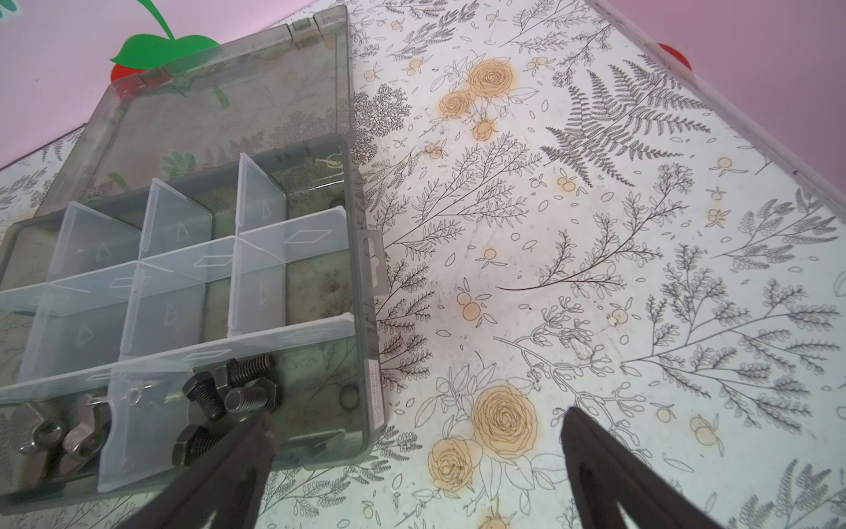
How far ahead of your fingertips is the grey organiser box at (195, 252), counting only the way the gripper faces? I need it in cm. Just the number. 12.0
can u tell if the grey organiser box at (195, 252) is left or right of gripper left
